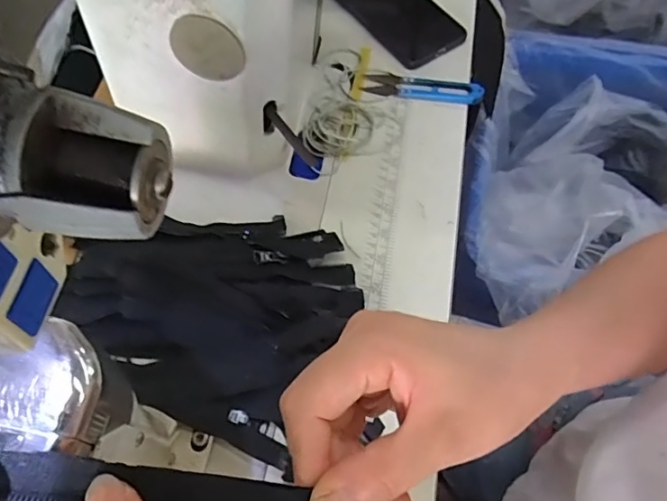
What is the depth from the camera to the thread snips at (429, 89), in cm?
50.4
